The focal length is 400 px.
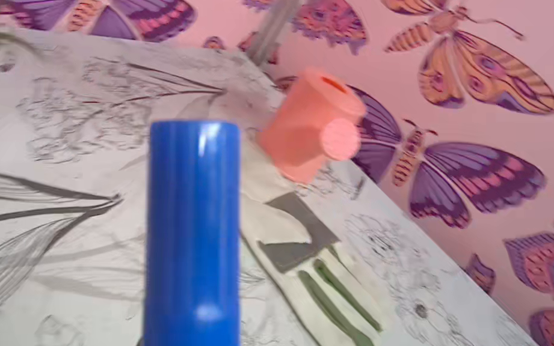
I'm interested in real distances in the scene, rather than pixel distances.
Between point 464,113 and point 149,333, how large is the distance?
696 millimetres

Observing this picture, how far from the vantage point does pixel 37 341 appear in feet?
0.802

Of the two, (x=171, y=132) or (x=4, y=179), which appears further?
(x=4, y=179)

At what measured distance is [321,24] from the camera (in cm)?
78.1

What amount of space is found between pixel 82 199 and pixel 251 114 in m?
0.351

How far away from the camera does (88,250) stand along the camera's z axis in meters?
0.310

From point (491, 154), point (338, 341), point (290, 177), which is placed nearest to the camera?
point (338, 341)

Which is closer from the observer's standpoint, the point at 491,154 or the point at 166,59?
the point at 166,59

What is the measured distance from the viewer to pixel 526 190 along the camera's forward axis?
2.153 feet

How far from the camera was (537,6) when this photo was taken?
612mm

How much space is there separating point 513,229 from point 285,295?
411 millimetres

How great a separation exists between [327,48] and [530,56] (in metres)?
0.297

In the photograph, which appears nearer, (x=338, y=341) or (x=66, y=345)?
(x=66, y=345)

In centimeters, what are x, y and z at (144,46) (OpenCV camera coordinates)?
(-21.4, -18.9, 60.4)

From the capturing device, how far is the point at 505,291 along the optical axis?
2.268 feet

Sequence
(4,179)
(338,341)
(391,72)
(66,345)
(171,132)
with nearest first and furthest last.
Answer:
(171,132) → (66,345) → (4,179) → (338,341) → (391,72)

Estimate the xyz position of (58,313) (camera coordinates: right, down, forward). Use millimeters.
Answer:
(-151, 91, 264)

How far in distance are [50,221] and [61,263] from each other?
0.122ft

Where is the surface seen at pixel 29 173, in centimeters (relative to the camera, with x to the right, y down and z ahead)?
(-21.7, 0.2, 32.0)

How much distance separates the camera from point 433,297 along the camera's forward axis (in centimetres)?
57.0

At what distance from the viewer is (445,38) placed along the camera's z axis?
0.676m

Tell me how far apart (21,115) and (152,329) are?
392 millimetres

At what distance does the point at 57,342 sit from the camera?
252 millimetres
